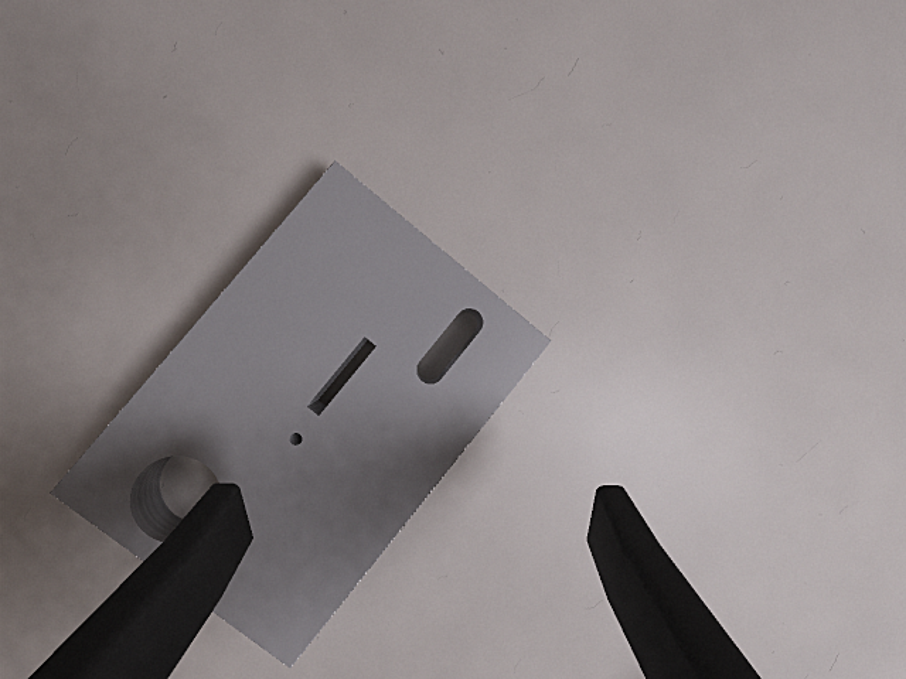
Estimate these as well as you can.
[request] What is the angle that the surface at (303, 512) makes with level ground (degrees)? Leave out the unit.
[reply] 0
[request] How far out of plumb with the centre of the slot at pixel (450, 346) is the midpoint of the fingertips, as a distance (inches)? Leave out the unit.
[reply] 2.0
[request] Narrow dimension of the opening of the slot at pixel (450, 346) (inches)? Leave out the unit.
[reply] 0.4
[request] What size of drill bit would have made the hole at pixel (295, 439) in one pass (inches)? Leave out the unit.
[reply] 0.2
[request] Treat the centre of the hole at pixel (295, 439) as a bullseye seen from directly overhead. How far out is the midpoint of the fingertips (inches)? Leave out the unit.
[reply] 1.9
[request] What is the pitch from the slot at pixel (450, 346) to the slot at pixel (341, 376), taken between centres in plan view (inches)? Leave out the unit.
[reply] 1.7
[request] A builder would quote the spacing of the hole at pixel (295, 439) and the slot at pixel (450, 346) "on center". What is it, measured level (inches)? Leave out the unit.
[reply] 2.7
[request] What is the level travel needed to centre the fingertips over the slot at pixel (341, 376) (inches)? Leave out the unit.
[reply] 1.9
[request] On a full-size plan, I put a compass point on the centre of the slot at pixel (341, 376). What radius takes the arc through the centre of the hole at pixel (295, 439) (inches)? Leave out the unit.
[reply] 1.2
